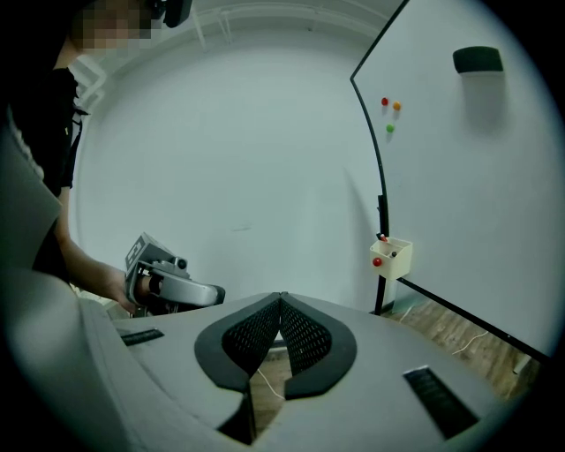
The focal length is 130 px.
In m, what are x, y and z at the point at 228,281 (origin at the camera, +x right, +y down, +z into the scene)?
(-0.360, 0.370, 0.798)

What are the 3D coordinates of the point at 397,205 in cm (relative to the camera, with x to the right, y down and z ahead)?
(39.3, -6.7, 37.4)

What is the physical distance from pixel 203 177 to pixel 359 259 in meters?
1.22

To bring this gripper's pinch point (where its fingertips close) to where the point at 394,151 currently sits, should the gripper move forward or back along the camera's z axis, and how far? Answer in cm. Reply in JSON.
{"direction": "forward", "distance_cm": 23.0}

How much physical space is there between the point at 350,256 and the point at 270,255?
561 millimetres

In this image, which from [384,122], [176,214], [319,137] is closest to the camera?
[384,122]

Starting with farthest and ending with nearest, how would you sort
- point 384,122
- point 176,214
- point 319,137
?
point 319,137, point 176,214, point 384,122

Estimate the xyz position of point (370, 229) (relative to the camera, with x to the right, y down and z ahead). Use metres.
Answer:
(0.645, 0.040, 0.887)

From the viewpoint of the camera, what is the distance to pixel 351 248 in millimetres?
879

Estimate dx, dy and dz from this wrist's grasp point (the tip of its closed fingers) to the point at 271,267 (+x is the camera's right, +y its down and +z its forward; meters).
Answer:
(-0.068, 0.217, 0.715)

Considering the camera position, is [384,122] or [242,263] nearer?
[384,122]

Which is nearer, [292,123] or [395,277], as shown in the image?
[395,277]

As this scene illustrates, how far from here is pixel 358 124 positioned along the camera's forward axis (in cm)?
82.5

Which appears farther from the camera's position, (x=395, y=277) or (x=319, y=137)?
(x=319, y=137)

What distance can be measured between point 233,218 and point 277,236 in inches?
11.44

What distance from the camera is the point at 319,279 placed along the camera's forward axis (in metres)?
0.87

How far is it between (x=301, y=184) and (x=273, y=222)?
0.29 m

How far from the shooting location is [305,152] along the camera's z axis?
0.80 metres

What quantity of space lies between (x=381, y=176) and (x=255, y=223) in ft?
2.24

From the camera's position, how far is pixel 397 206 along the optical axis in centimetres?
37.6

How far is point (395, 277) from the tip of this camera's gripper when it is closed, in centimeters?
43.9

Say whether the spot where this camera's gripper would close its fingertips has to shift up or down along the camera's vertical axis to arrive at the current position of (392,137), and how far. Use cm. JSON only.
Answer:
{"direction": "up", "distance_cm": 34.7}

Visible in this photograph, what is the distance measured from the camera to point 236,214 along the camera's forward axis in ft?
2.56

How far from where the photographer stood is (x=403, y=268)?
328 mm

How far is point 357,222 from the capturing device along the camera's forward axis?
871 millimetres

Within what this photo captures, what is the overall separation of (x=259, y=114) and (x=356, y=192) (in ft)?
2.81

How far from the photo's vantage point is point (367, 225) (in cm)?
88.2
